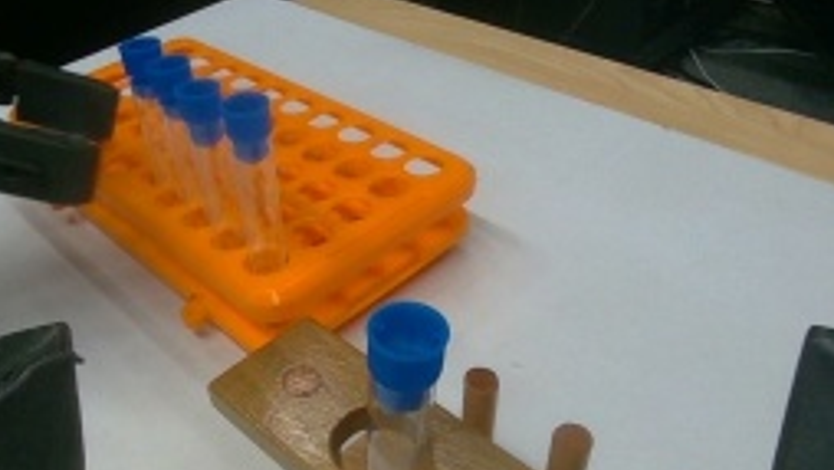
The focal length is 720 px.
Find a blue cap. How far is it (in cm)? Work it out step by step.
Pixel: (408, 330)
Opposite edges: (408, 304), (408, 409)
Size in the image = 409 - 304 = 105 px
True size ~ 2.1 cm
Depth = focal length * true size / size in the image = 720 * 2.1 / 105 = 14.4 cm
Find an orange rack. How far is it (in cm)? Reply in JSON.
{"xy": [375, 188], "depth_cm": 31.3}
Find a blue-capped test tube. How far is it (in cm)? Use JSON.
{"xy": [198, 93], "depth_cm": 25.1}
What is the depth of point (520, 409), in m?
0.275
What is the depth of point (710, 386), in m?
0.275
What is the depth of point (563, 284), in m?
0.324
